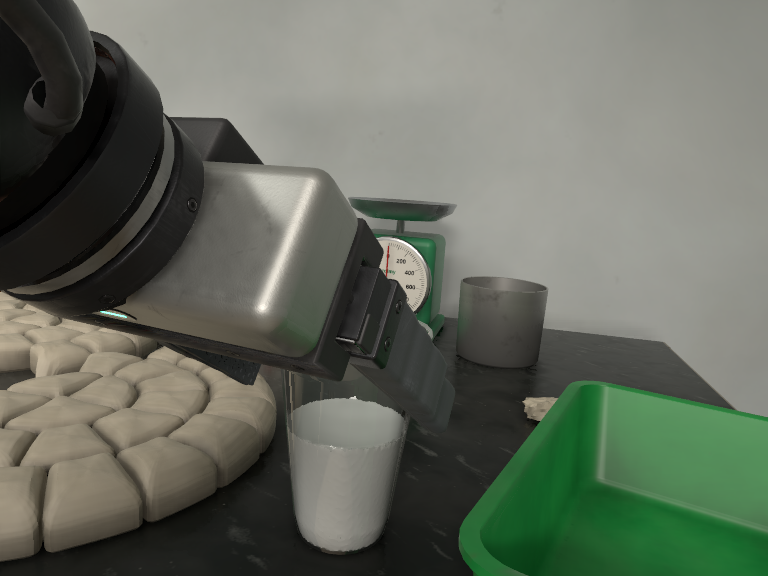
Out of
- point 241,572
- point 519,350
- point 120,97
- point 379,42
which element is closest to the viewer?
point 120,97

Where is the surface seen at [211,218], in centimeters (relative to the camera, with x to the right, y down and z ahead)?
(-4.6, -1.9, 14.8)

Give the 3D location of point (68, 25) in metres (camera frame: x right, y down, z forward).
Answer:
(-0.061, -0.051, 0.108)

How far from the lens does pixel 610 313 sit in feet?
2.971

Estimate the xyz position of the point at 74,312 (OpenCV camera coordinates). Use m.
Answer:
(-0.080, 0.006, 0.144)

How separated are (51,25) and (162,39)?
1.043 meters

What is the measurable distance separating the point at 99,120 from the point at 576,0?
0.896 metres

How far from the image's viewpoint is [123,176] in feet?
0.401

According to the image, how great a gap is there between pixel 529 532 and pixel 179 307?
0.226m

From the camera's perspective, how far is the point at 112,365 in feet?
1.662

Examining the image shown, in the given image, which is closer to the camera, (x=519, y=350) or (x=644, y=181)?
(x=519, y=350)

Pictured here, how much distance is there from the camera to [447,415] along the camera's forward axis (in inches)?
10.92

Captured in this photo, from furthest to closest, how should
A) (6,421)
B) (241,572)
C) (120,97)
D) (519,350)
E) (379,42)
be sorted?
(379,42)
(519,350)
(6,421)
(241,572)
(120,97)

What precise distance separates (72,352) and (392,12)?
70.1cm

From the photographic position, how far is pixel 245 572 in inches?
11.53

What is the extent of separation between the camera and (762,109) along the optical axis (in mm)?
814

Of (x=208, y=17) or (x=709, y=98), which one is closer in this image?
(x=709, y=98)

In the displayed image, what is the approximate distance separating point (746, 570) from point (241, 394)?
1.193 feet

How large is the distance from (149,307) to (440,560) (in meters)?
0.242

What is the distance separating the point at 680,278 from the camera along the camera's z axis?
34.43 inches

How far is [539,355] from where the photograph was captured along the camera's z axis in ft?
2.404

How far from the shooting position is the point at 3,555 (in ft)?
0.939

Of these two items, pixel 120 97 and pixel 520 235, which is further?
pixel 520 235
